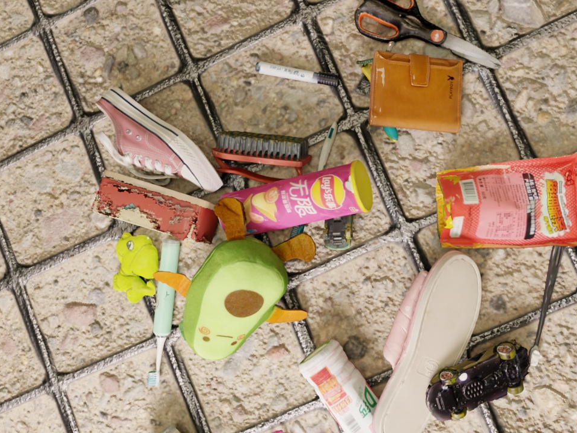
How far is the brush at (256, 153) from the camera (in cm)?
80.9
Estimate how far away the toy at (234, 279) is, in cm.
77.2
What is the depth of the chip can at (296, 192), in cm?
77.1
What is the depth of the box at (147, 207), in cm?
81.0
